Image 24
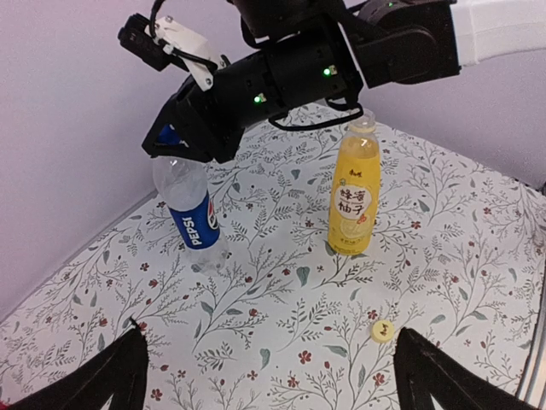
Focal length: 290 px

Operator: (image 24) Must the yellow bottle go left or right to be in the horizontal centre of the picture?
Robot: left
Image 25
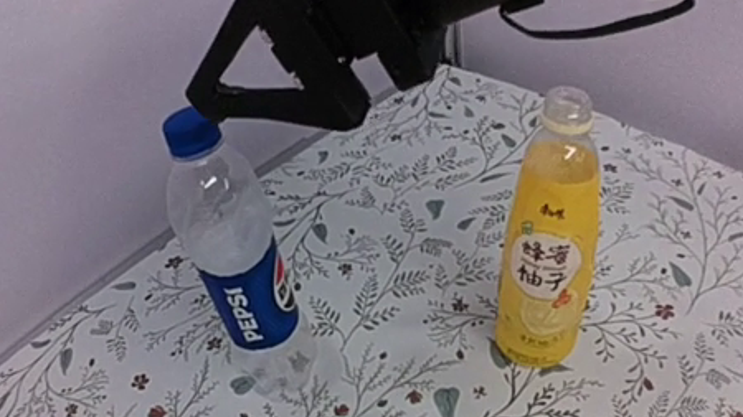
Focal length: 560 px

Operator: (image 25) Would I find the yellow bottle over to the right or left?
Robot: right
